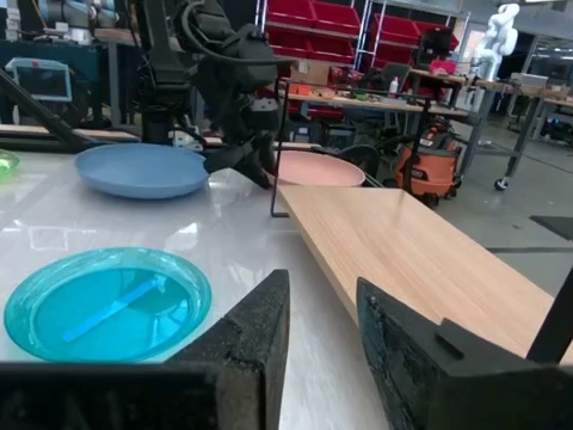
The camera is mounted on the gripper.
Tell me how far it is between the surface at x=55, y=266 and the surface at x=432, y=137. Give it in centimetres. Roughly is fine. Use a full sentence.
Answer:
Measured point to point, the surface at x=55, y=266 and the surface at x=432, y=137 are 314 centimetres apart.
What distance is the surface at x=11, y=275 from the camera at, in centimetres? Roughly is fine. Use a full sentence.
Answer:
The surface at x=11, y=275 appears at a camera distance of 34 centimetres.
How far into the scene is the surface at x=432, y=137, counting from the camera, in centimetres? Roughly is fine. Use a full sentence.
Answer:
In camera coordinates, the surface at x=432, y=137 has a depth of 309 centimetres.
Say whether the surface at x=78, y=288 sits closer to the lens than the surface at x=32, y=379 does. (yes/no)
Answer:
no
Which one is closer to the lens, the surface at x=6, y=194 or the surface at x=55, y=266, in this image? Use a full sentence.
Answer:
Between the surface at x=6, y=194 and the surface at x=55, y=266, the one that comes first in depth is the surface at x=55, y=266.
I'm wondering how far the surface at x=78, y=288 is from the surface at x=11, y=275. Give it in centimetres. Roughly is fine. Use a full sentence.
Answer:
From the surface at x=11, y=275 to the surface at x=78, y=288 it is 7 centimetres.
how far apart the surface at x=533, y=197 and the surface at x=6, y=194
Give it in centimetres. Roughly is fine. Use a full sentence.
Answer:
The straight-line distance between the surface at x=533, y=197 and the surface at x=6, y=194 is 400 centimetres.
